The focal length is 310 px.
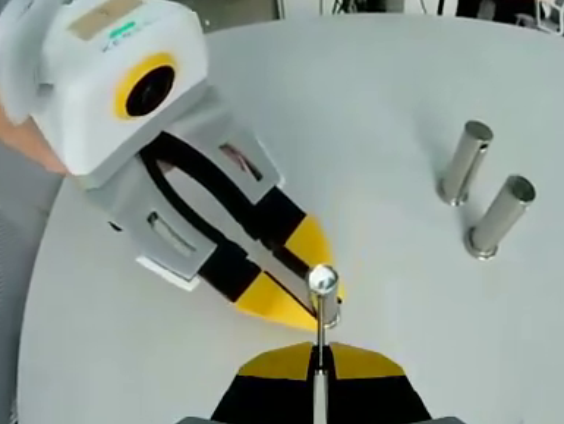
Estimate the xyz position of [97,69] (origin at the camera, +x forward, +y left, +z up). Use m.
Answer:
(0.072, 0.055, 0.041)

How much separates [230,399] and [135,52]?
102 mm

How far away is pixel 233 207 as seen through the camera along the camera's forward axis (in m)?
0.156

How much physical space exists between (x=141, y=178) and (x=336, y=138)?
17.2 centimetres

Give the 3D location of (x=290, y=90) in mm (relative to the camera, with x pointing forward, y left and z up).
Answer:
(306, -8, 126)

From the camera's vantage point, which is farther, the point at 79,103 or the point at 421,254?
the point at 421,254

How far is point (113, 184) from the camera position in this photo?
0.127m

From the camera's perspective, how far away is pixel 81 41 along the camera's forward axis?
2.81 inches

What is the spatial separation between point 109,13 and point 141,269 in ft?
0.576

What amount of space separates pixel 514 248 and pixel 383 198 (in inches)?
4.23

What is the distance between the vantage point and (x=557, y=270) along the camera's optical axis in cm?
15.9

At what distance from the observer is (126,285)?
20.3 cm

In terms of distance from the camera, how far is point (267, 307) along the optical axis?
0.138m

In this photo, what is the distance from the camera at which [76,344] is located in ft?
0.586

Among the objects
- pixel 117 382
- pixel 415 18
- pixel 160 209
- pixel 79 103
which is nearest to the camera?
pixel 79 103

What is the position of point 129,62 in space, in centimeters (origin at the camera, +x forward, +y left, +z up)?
(7.8, 4.7, 4.5)

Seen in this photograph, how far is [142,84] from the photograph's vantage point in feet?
0.294

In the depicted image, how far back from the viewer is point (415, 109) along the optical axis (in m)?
0.268

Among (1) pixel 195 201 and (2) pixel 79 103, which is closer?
(2) pixel 79 103

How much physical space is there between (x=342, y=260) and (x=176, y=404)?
0.456 feet

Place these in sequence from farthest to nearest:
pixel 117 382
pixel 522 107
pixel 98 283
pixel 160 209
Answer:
pixel 522 107 > pixel 98 283 > pixel 117 382 > pixel 160 209

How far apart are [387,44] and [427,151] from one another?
205 millimetres

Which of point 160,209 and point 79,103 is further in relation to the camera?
point 160,209
